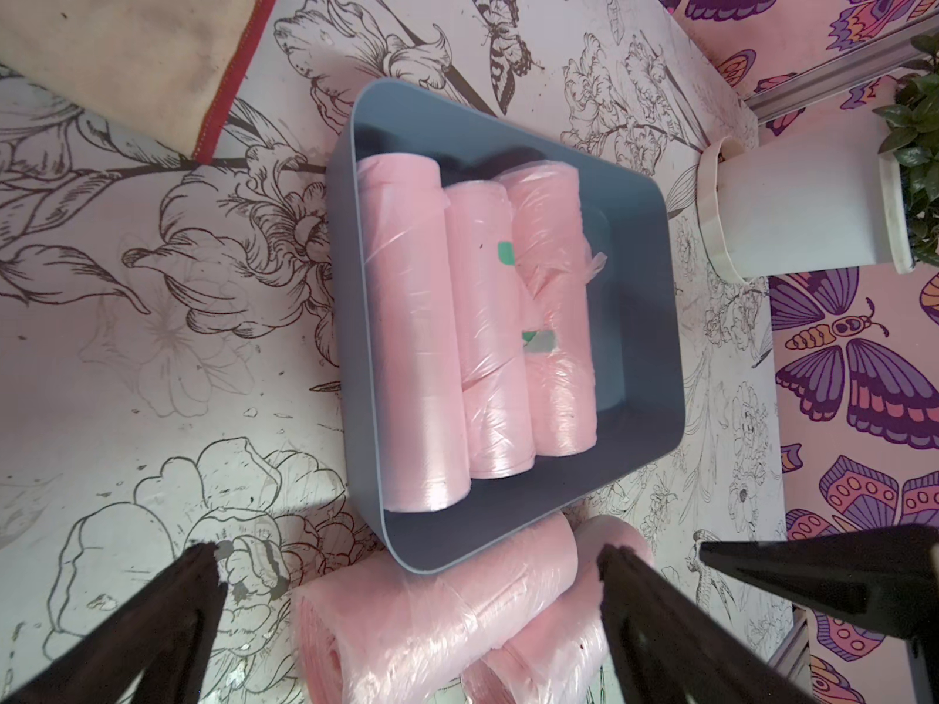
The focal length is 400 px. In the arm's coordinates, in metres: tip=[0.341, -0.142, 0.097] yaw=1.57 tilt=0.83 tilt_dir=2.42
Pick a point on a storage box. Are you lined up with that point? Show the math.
Storage box: pixel (641, 341)
Spot straight below the gripper: (292, 496)
Error right in the picture ≈ 0.273 m
Error up in the picture ≈ 0.078 m
Picture right, in the arm's axes = (cos(yaw), sin(yaw)) = (cos(1.57), sin(1.57)) = (0.001, 1.000)
Picture up, in the arm's axes = (-sin(yaw), cos(yaw)) = (-1.000, 0.001)
Move = error right · picture right + error up · picture up = 0.273 · (0.001, 1.000) + 0.078 · (-1.000, 0.001) = (-0.078, 0.273) m
New position = tip + move = (0.341, -0.142) + (-0.078, 0.273) = (0.263, 0.131) m
Length of the move = √((-0.078)² + 0.273²) = 0.284 m
Lined up (within 0.02 m)? 0.284 ≥ 0.02, so no
